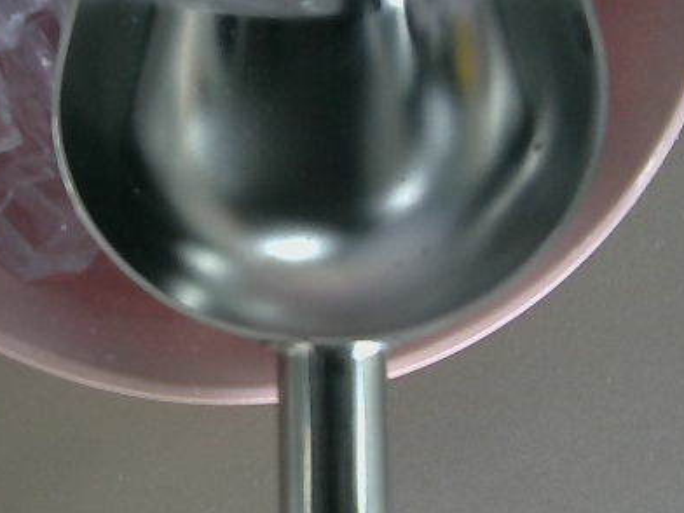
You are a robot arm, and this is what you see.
Query: I'm trying to figure out how much farther back pixel [416, 388] is than pixel [567, 86]. Any idea in cm? No need to be exact. Leave out the unit.
Result: 11
Query: distance camera pixel [246, 297]
Report lengths in cm. No need to be exact. Leave out the unit.
Result: 13
Query: Is the camera more than 10 cm away from pixel [218, 485]? (Y/N)
Result: Y
Query: Which of pixel [224, 67] and pixel [660, 508] is the camera farther from?
Result: pixel [660, 508]
Query: How far from the camera would you say pixel [163, 86] is in cm? No need to be exact. Leave out the unit.
Result: 14
Query: Can you measure pixel [416, 388] to pixel [660, 508] in cm? No need to be exact. Leave out the unit.
Result: 9
